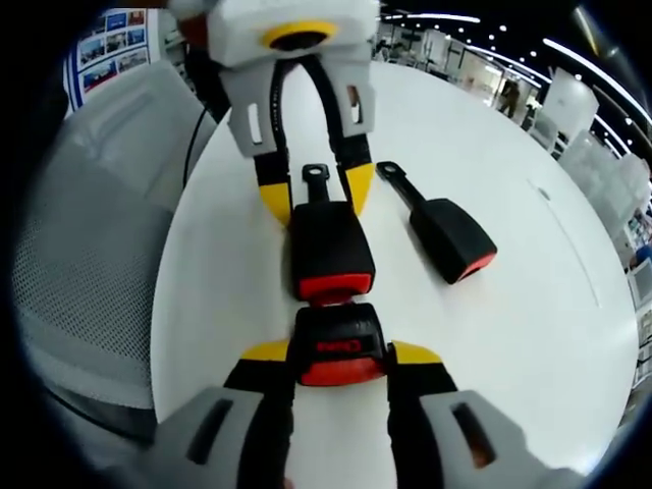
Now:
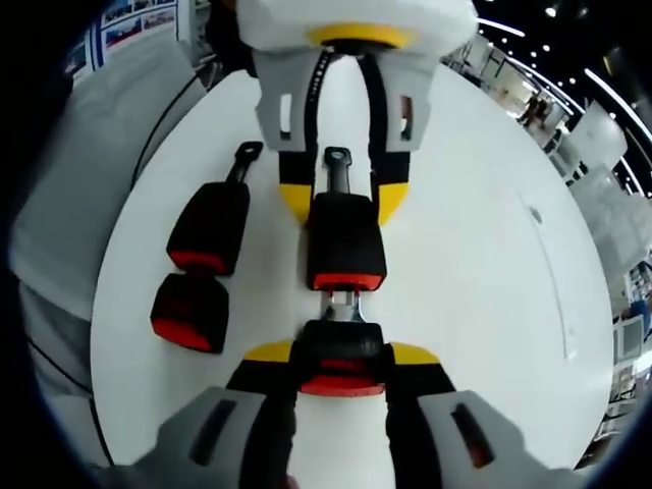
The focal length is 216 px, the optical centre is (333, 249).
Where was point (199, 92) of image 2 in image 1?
[211, 124]
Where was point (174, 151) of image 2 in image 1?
[215, 178]
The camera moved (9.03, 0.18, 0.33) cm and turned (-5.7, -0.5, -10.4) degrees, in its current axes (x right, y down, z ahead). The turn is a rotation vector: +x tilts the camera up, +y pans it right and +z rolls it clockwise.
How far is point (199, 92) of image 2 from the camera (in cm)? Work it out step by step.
Match in image 1: (211, 124)
Lens distortion: too large to triangulate
Estimated depth ≈ 28.4 cm
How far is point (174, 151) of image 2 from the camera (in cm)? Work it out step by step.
Match in image 1: (215, 178)
Lens distortion: too large to triangulate
Estimated depth ≈ 20.3 cm
